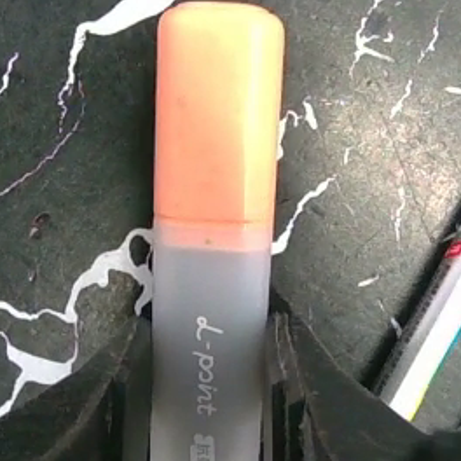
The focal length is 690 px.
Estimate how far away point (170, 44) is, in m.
0.124
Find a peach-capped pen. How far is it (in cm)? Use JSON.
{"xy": [219, 74], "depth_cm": 12.3}
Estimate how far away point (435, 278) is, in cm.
14.7
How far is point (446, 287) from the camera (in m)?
0.143
